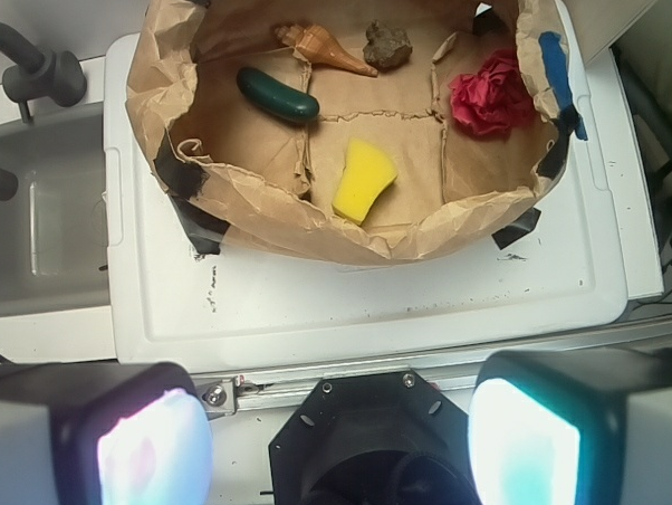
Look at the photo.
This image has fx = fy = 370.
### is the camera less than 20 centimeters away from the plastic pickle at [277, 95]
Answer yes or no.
no

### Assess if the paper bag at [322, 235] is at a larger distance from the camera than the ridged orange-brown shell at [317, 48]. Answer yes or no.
no

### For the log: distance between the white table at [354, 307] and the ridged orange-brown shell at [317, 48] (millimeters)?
That's roughly 203 millimeters.

